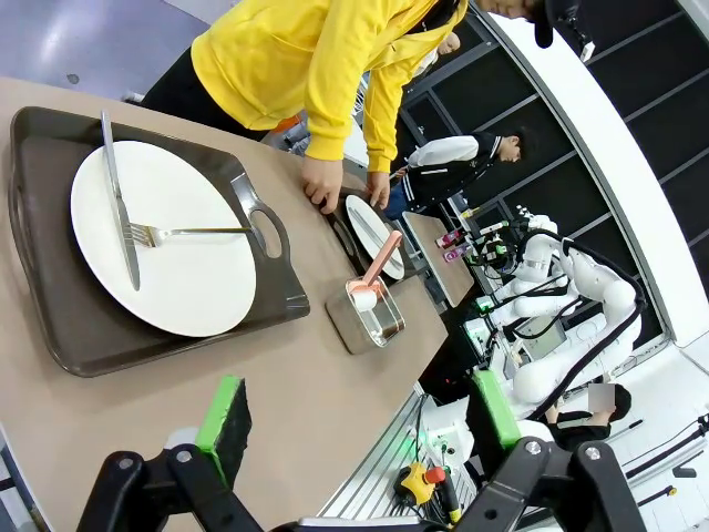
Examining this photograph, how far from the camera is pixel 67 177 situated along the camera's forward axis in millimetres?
338

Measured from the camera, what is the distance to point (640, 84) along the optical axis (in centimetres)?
306.7

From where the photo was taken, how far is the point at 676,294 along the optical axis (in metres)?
3.279

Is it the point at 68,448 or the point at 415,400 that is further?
the point at 415,400

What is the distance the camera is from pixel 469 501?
110.1cm

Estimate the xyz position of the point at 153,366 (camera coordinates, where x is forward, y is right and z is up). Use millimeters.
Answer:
(340, -188, -89)

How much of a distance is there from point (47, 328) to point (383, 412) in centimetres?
53.3

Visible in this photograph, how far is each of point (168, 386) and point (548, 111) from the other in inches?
174.36

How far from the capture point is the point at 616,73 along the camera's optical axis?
3.160 m

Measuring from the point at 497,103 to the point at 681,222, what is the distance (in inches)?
93.72

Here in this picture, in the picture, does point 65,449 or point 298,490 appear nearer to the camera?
point 65,449

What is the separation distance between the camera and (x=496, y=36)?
3665 millimetres

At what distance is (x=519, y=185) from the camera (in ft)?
13.248

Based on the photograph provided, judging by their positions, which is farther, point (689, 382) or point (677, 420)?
point (689, 382)

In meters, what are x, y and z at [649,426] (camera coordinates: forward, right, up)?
(2.532, 2.465, -1.283)

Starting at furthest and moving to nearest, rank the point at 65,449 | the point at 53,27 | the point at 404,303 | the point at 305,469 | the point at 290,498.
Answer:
the point at 53,27, the point at 404,303, the point at 305,469, the point at 290,498, the point at 65,449

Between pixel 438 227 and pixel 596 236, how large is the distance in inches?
86.82

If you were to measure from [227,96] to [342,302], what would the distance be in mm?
518

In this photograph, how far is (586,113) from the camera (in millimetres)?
3422

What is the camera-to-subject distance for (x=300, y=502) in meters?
0.397

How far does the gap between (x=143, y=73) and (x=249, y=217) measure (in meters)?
1.989

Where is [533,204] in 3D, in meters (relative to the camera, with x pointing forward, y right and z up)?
(4.016, 1.940, 0.728)

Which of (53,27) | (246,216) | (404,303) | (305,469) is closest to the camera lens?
(305,469)
